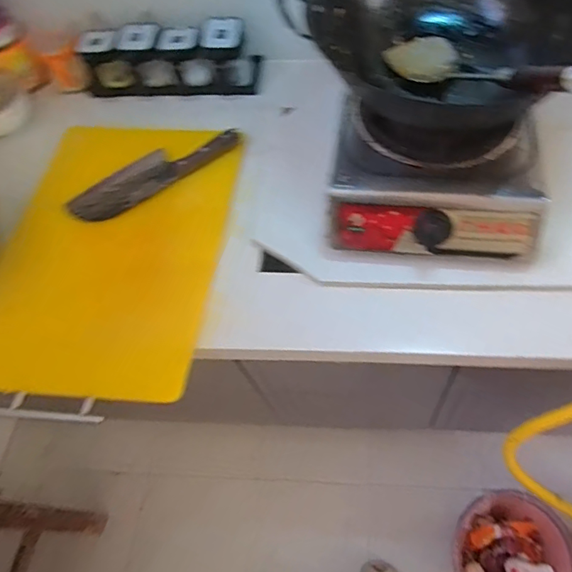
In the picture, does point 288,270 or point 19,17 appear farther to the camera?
point 19,17

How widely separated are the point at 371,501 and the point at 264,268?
2.861 ft

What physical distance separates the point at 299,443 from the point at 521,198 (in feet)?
3.30

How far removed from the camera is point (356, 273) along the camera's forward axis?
27.23 inches

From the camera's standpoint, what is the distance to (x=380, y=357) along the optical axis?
703 mm

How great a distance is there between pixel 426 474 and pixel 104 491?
852mm

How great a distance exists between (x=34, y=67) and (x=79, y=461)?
39.14 inches

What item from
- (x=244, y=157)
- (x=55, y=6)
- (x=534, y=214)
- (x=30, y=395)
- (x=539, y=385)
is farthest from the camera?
(x=539, y=385)

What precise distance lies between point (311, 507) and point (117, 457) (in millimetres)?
537

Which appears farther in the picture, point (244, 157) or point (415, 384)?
point (415, 384)

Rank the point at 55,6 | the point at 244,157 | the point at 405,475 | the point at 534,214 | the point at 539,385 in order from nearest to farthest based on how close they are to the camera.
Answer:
the point at 534,214 < the point at 244,157 < the point at 55,6 < the point at 539,385 < the point at 405,475

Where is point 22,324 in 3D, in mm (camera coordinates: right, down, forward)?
(-365, 49, 754)

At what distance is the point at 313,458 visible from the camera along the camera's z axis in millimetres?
1397

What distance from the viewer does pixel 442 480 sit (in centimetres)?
130.2

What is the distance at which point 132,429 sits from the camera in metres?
1.45

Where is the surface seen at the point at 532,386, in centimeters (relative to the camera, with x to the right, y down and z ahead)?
(62.9, 25.5, 120.4)

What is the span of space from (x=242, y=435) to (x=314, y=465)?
0.708ft

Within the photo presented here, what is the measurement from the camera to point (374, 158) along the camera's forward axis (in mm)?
661

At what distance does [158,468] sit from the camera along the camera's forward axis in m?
1.44

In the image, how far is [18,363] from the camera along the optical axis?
763 millimetres

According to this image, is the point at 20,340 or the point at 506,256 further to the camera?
the point at 20,340

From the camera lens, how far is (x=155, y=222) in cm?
78.9

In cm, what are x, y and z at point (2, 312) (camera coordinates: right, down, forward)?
(-38.6, 3.1, 74.5)
